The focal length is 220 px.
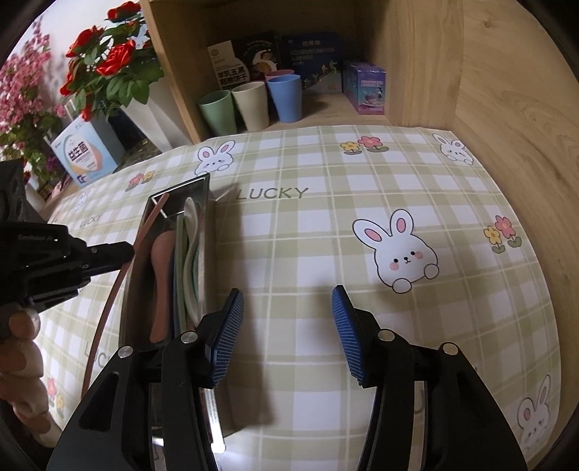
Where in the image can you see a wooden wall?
(506,108)

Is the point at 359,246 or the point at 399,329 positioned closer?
the point at 399,329

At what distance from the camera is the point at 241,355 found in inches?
6.60

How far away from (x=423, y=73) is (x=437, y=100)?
0.066 meters

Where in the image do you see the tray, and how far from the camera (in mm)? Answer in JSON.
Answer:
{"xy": [204, 203], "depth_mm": 227}

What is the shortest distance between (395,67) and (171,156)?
1.611 ft

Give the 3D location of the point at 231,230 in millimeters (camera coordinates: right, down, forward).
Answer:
(-62, -12, 252)

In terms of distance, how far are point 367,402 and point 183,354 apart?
144 mm

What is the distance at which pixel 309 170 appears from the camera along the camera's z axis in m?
0.297

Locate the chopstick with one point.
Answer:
[109, 308]

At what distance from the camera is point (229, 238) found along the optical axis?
246mm

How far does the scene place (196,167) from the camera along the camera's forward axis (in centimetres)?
36.0

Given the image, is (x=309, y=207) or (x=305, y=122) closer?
(x=309, y=207)

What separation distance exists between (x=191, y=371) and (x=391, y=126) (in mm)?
458

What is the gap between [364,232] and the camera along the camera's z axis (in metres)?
0.223

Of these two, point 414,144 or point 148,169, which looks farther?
point 148,169

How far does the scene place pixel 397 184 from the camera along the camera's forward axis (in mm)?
259

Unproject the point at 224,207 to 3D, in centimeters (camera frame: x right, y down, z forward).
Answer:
(-7.9, -4.3, 28.0)

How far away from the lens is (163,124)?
38.2cm

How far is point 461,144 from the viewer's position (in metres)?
0.304

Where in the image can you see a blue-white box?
(85, 154)
